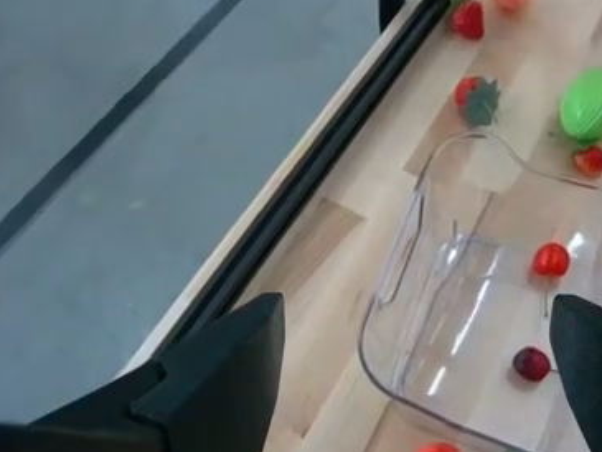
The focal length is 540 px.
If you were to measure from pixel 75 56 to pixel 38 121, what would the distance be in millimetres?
293

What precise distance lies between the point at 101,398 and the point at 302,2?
6.559 ft

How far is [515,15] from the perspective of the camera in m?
0.51

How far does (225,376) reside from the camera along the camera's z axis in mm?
75

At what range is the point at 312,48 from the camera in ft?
5.79

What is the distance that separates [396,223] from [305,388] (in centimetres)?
14.2

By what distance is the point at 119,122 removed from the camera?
1763 millimetres

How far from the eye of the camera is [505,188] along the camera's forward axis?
1.352ft

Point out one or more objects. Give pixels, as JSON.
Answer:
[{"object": "clear tupperware", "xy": [490, 317]}]

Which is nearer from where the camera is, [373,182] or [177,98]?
[373,182]

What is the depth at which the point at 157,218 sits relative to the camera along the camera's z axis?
1535 mm

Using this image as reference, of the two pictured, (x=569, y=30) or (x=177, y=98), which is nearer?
(x=569, y=30)

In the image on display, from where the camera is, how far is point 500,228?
1.298 ft

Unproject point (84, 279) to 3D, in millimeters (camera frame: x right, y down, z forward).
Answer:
(-560, 141, 1484)

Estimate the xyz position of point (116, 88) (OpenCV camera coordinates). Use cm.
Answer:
(-60.3, -45.7, 185.4)

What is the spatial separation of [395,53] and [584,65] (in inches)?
6.91

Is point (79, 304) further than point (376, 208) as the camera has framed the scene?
Yes

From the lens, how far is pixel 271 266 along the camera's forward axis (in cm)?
41.7
